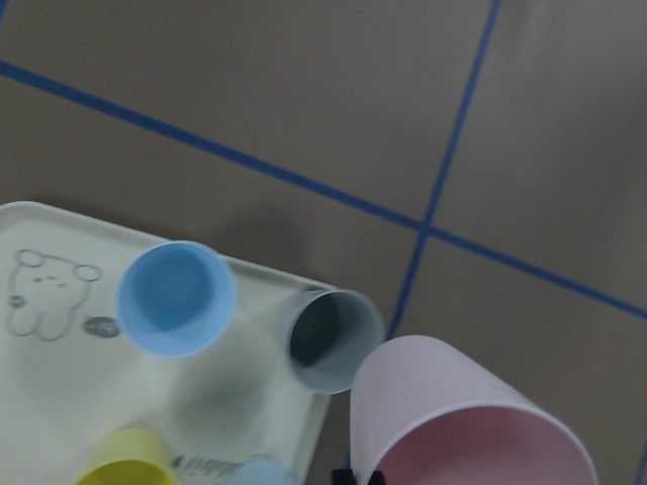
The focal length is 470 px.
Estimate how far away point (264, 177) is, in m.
0.413
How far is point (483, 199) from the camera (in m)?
0.490
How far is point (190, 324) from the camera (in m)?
0.367
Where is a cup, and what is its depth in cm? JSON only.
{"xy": [176, 292], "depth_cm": 38.2}
